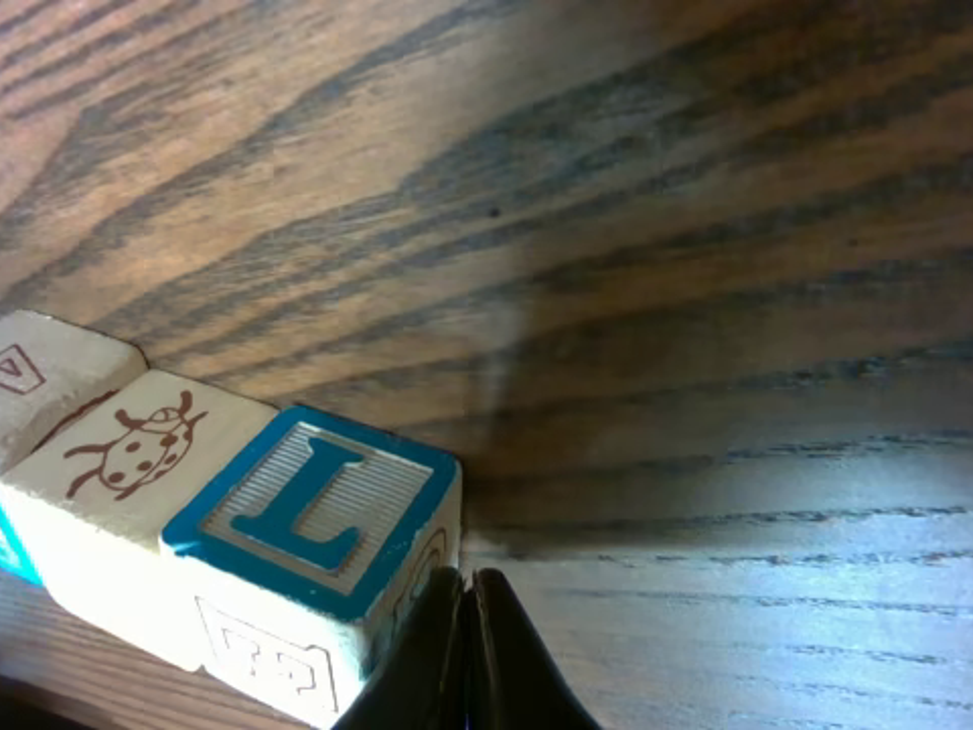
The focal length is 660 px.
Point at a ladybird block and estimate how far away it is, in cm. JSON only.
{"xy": [106, 483], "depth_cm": 9.1}
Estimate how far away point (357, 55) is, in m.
0.068
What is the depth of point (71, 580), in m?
0.099
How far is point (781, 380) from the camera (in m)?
0.068
